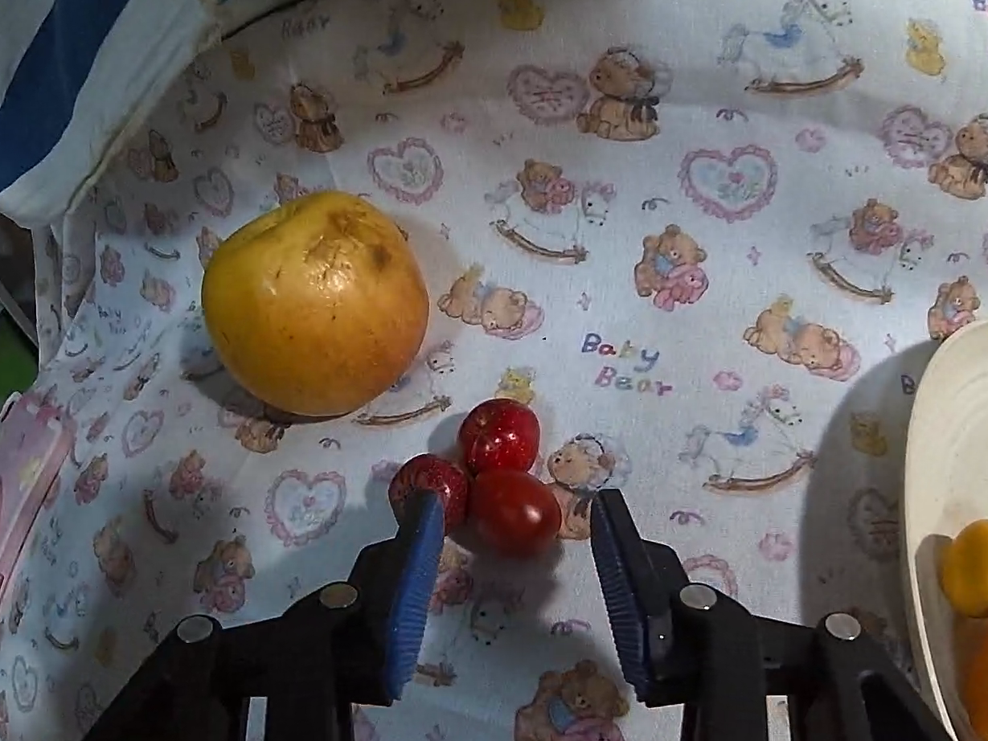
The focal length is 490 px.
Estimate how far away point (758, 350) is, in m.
0.17
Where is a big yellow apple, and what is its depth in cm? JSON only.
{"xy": [316, 306], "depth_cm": 14.6}
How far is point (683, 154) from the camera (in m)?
0.16
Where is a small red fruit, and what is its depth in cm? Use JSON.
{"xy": [424, 472], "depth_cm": 14.1}
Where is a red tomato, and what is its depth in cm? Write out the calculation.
Pixel: (513, 509)
Edges: (469, 512), (561, 512)
Apparent size = 561 - 469 = 92 px
Real size ≈ 2.6 cm
Depth = focal length * real size / apparent size = 490 * 2.6 / 92 = 13.8 cm
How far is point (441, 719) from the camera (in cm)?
11.2
